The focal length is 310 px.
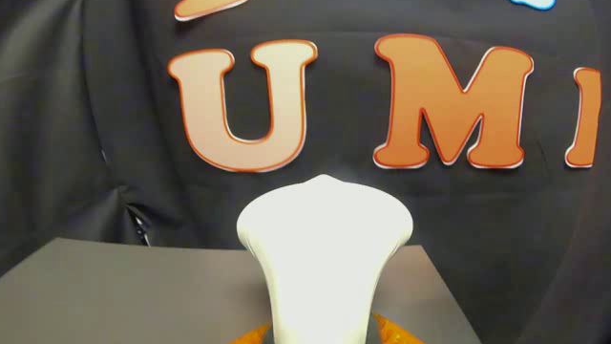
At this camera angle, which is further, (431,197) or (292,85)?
(431,197)

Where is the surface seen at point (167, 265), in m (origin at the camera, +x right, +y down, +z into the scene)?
(-0.161, 0.120, 0.322)

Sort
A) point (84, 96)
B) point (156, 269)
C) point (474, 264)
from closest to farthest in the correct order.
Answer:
point (156, 269), point (84, 96), point (474, 264)

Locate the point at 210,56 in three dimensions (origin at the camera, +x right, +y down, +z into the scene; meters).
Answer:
(-0.215, -0.301, 0.641)

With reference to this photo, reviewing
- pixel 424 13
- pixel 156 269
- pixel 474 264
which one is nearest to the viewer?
pixel 156 269

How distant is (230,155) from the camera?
72.4cm

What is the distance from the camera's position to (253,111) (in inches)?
26.94

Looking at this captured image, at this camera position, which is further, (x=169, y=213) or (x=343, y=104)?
(x=169, y=213)

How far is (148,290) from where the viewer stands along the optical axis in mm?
270

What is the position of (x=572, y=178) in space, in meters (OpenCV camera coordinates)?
(0.775, -0.001, 0.667)

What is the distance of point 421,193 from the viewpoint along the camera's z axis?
0.743m

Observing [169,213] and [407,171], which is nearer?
[407,171]

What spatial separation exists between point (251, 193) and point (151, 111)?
1.198 feet

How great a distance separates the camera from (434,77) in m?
0.648

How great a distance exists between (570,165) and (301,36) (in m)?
0.828

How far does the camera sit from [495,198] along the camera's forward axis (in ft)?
2.354

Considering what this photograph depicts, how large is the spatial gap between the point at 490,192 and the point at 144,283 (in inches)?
31.11

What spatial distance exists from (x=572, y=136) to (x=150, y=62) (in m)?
1.152

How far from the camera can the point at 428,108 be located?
674mm

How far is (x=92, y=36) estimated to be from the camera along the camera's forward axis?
62.2cm

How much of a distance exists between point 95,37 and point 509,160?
115.8 centimetres

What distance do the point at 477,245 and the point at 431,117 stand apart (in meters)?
0.435

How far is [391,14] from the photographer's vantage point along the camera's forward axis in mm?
603
